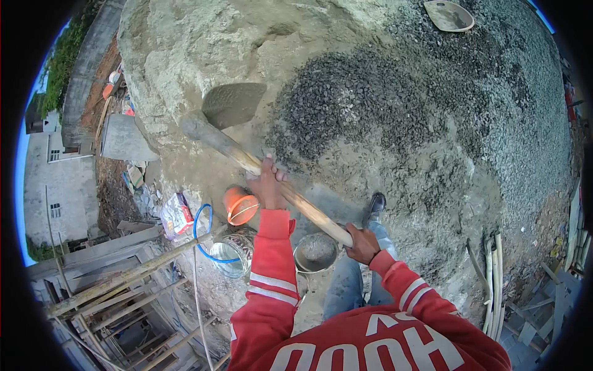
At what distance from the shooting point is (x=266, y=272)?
1.179ft

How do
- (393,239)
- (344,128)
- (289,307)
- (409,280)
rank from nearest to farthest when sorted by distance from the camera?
(289,307), (409,280), (344,128), (393,239)

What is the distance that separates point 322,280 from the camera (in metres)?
1.453

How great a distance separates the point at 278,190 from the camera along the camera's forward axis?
390 millimetres

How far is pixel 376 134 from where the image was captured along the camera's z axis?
1.151m

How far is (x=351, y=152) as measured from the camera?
1.241m

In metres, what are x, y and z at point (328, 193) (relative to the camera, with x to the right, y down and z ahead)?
(0.154, 0.038, 1.347)

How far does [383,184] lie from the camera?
128.0cm

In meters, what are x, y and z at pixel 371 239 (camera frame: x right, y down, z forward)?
(0.174, 0.139, 0.476)

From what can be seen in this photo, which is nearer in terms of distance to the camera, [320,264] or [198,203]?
[320,264]

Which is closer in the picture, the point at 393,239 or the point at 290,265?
the point at 290,265

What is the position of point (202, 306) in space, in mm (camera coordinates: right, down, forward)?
(-1863, 2125, 2507)

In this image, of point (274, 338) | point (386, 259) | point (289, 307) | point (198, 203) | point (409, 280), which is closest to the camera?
point (274, 338)

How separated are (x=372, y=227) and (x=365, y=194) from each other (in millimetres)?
280

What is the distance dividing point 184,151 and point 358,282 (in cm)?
207.6

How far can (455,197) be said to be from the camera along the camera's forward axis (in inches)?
44.38

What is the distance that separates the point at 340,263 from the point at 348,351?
0.649m

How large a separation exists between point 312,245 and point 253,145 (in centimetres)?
88.7

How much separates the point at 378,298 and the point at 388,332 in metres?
0.316

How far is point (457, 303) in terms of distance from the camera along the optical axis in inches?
46.61

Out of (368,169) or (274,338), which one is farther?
(368,169)

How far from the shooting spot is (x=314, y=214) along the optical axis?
0.438 metres

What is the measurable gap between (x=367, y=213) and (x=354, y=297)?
76.7 centimetres
